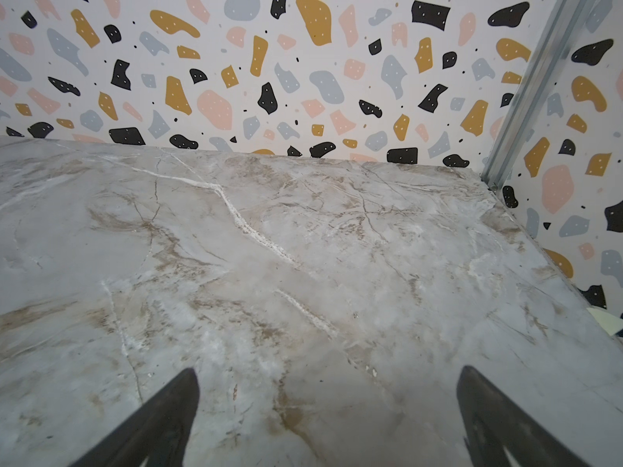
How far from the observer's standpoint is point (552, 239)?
0.347 metres

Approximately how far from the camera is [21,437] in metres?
0.165

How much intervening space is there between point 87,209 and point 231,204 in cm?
16.5

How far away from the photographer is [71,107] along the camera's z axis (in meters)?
0.466

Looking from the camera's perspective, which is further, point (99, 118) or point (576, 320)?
point (99, 118)

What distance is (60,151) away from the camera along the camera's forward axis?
444mm

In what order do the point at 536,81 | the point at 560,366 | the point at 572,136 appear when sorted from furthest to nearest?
1. the point at 536,81
2. the point at 572,136
3. the point at 560,366

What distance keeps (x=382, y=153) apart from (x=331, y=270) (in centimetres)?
28.7

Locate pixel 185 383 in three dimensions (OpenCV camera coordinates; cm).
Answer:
(-4.1, 4.6, 8.9)

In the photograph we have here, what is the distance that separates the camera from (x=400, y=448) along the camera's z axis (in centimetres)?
15.7

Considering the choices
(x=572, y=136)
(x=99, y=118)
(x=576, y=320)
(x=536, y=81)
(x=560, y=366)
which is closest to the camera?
(x=560, y=366)

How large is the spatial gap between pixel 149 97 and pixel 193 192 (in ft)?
0.682

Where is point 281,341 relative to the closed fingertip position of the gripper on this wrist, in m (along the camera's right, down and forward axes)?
(-0.028, 0.029, 0.114)

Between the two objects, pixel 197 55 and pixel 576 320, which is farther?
pixel 197 55

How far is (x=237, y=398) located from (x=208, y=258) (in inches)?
5.28

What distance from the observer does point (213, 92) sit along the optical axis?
435 millimetres

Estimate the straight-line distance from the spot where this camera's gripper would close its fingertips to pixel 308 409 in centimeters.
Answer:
9.9

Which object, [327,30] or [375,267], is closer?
[375,267]

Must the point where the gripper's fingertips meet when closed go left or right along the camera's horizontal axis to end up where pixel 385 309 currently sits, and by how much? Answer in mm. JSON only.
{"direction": "right", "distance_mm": 61}

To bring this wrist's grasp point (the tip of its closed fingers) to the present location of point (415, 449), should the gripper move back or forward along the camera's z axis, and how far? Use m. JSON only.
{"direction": "forward", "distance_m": 0.062}

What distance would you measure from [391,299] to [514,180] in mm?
360

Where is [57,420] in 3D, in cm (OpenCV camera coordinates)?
(-15.3, 10.6, 17.1)

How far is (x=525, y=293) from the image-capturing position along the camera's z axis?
0.800 feet

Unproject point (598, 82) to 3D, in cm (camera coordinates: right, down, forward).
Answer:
(35.3, -17.4, 29.6)

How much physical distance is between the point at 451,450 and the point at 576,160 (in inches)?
14.75

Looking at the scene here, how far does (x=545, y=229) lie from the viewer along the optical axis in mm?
359

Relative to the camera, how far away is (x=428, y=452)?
0.510 ft
